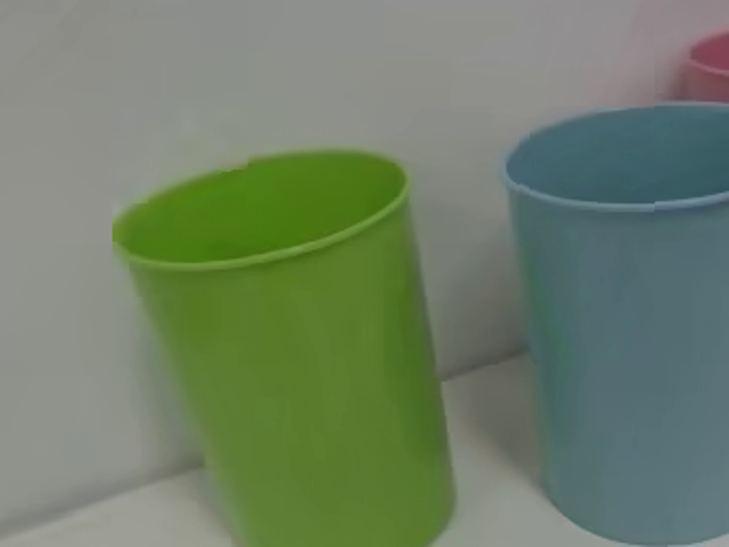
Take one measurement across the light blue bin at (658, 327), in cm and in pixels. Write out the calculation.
True span: about 26.9 cm
Opposite edges: (609, 539), (667, 104)
Apparent span = sqrt((667 - 609)^2 + (539 - 104)^2) = 439 px
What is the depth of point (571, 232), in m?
0.407
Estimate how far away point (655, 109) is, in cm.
50.9
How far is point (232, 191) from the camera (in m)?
0.531
